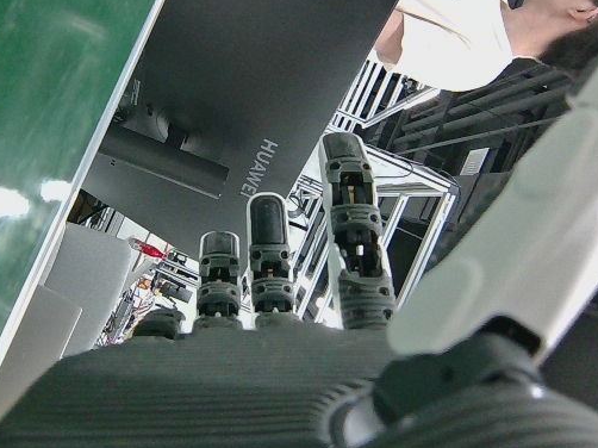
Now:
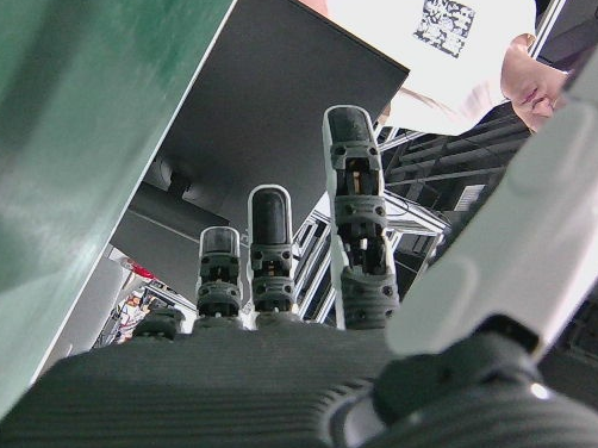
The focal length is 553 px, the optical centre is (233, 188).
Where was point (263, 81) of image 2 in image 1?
[254, 17]
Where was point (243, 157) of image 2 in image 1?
[239, 101]
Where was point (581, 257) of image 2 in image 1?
on the gripper
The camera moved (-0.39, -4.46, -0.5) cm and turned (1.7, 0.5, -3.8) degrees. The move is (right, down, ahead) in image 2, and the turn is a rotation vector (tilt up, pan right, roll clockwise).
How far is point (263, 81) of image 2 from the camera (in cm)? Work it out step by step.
Match in image 1: (254, 17)
Lens distortion: small
With the camera's turn undone = (254, 17) rotated by (-1.7, -0.5, 3.8) degrees = (260, 36)
Shift in y = 36 - 81 = -45 px
Pixels from centre = 36 - 188 = -152 px
Depth = (focal length × move down - pixels from centre × move ahead) / shift = (553 × (-4.46) - (-152) × (-0.5)) / (-45) = (-2466.38 - 76) / (-45) = -2542.38 / (-45) = 56.5 cm
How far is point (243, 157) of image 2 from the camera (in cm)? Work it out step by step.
Match in image 1: (239, 101)
Lens distortion: small
With the camera's turn undone = (239, 101) rotated by (-1.7, -0.5, 3.8) degrees = (239, 118)
Shift in y = 118 - 157 = -39 px
Pixels from centre = 118 - 188 = -70 px
Depth = (focal length × move down - pixels from centre × move ahead) / shift = (553 × (-4.46) - (-70) × (-0.5)) / (-39) = (-2466.38 - 35) / (-39) = -2501.38 / (-39) = 64.1 cm
